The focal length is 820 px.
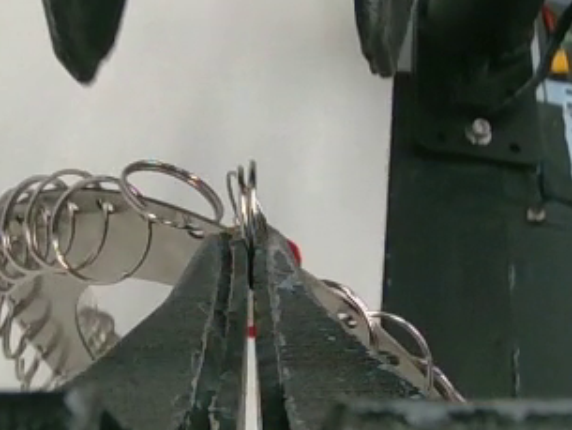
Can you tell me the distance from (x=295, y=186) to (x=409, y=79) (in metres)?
0.103

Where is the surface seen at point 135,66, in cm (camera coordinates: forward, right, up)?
(45.5, -8.6, 8.4)

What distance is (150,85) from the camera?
17.63 inches

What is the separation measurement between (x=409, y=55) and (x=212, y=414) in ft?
1.401

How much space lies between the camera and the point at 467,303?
0.391 m

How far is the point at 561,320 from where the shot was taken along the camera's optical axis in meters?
0.390

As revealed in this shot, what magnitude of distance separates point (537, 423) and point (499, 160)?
41.7 cm

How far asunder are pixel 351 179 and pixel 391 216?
29mm

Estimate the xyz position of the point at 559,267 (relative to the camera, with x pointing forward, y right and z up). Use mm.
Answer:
(407, 134, -25)

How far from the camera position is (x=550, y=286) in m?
0.399

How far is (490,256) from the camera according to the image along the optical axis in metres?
0.407

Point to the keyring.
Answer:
(62, 241)

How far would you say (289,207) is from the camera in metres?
0.410

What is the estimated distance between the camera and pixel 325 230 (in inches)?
15.97

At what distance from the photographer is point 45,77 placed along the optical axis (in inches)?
17.49
